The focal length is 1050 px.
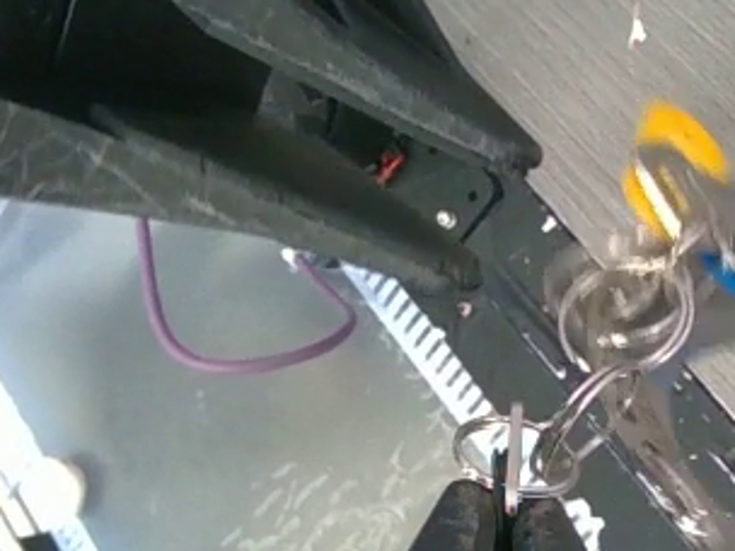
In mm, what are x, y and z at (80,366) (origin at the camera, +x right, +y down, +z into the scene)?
(-217, 73, 850)

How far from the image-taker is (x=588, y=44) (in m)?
0.556

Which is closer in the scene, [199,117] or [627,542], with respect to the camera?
[199,117]

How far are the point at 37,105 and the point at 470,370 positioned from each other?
1.418 feet

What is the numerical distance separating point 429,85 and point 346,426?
1.625 ft

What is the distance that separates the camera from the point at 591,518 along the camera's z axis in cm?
54.7

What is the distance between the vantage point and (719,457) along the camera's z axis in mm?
501

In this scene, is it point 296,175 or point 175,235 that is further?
point 175,235

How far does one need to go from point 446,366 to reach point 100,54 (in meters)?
0.427

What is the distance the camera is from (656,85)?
0.530 m

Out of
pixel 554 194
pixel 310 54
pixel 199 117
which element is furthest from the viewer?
pixel 554 194

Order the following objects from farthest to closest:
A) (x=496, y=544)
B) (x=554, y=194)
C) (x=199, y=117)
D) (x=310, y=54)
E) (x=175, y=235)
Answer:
(x=175, y=235)
(x=554, y=194)
(x=199, y=117)
(x=310, y=54)
(x=496, y=544)

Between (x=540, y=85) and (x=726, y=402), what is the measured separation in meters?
0.201

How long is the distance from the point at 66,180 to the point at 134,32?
3.3cm

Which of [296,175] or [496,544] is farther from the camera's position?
[296,175]

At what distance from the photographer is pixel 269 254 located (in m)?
0.709

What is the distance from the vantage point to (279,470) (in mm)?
707

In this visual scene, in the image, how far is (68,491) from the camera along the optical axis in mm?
846

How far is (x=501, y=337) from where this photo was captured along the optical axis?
58.6cm

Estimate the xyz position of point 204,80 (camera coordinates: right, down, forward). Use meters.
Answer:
(-0.031, -0.038, 0.219)

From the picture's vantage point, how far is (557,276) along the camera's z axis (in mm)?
566

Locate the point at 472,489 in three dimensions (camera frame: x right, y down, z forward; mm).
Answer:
(14, 27, 132)

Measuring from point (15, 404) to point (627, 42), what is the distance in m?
0.608
